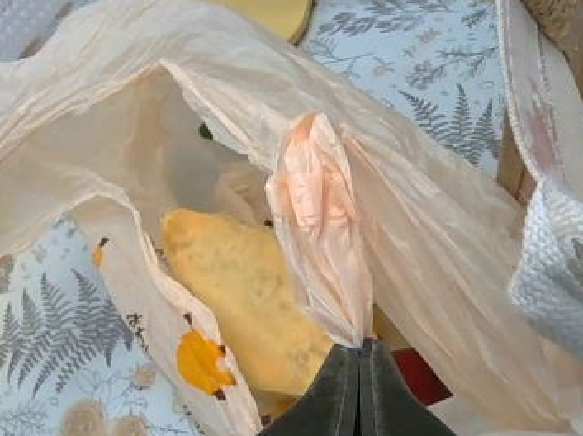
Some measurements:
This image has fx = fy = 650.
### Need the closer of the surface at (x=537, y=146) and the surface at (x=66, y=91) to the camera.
It looks like the surface at (x=537, y=146) is nearer.

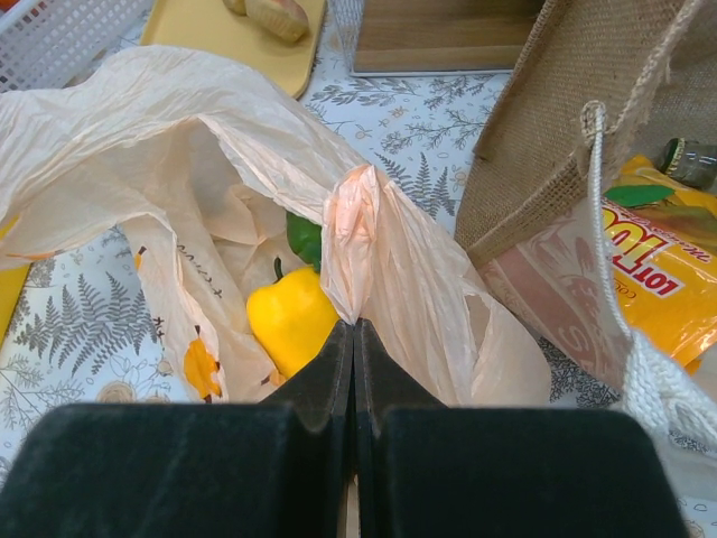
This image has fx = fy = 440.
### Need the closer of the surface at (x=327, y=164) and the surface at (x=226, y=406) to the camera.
It looks like the surface at (x=226, y=406) is nearer.

